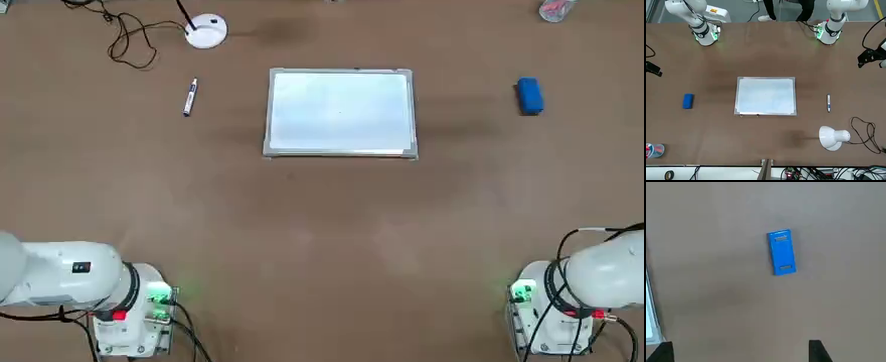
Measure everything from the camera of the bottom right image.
how much further forward from the fingertips to the eraser @ <781, 252>
[A] 42 cm
[B] 75 cm
=> [A] 42 cm
Find the left/right offset of the eraser @ <781, 252> relative to the tips of the gripper.
[A] right 7 cm
[B] left 7 cm
=> [A] right 7 cm
wrist camera: gripper needs up or down to point at the eraser @ <781, 252>?
[A] down
[B] up
=> [B] up
